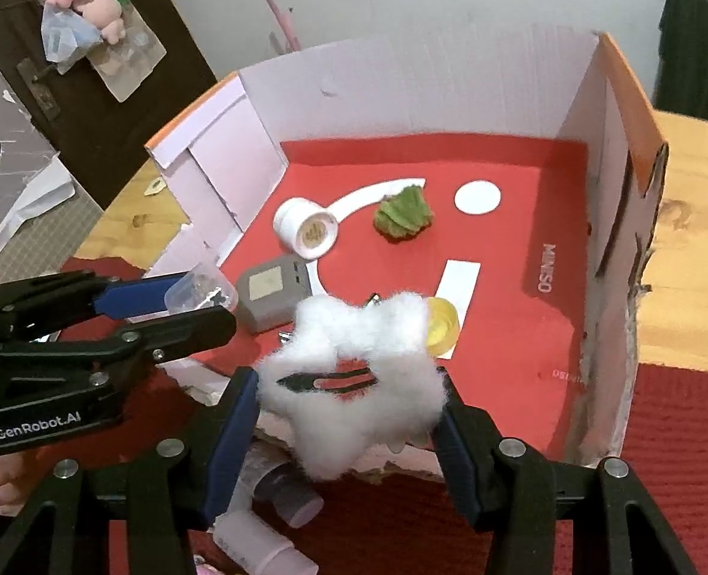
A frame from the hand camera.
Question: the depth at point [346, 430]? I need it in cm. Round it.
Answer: 10

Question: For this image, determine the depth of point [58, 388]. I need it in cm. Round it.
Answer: 9

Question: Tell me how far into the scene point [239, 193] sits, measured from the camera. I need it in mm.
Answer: 292

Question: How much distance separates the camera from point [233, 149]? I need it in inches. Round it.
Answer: 11

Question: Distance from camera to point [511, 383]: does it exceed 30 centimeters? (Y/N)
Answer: N

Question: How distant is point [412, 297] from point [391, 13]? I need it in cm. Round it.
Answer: 127

